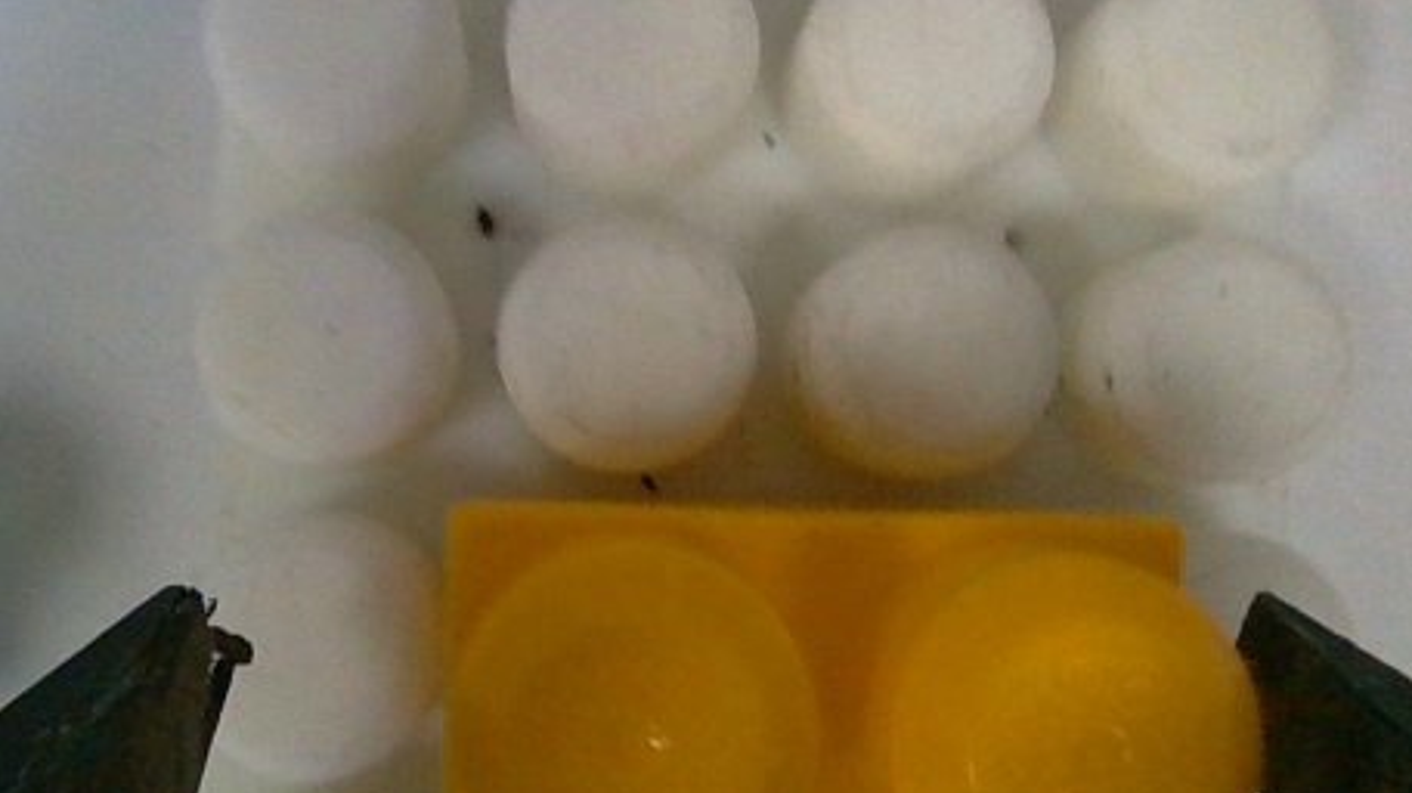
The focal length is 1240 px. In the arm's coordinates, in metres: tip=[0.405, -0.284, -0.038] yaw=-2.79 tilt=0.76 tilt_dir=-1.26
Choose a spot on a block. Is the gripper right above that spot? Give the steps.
Block: at (840, 717)
Where the gripper would land: (714, 632)
Gap right in the picture ≈ 0.010 m
Gap up in the picture ≈ -0.007 m
Picture right, in the arm's axes = (cos(yaw), sin(yaw)) = (cos(-2.79), sin(-2.79)) = (-0.939, -0.344)
Picture up, in the arm's axes = (-sin(yaw), cos(yaw)) = (0.344, -0.939)
Move = gap right · picture right + gap up · picture up = 0.010 · (-0.939, -0.344) + (-0.007) · (0.344, -0.939) = (-0.012, 0.003) m
Goal = tip + move = (0.405, -0.284) + (-0.012, 0.003) = (0.393, -0.281) m
Length of the move = √((-0.012)² + 0.003²) = 0.012 m
Lined up (within 0.02 m)? 0.012 < 0.02, so yes
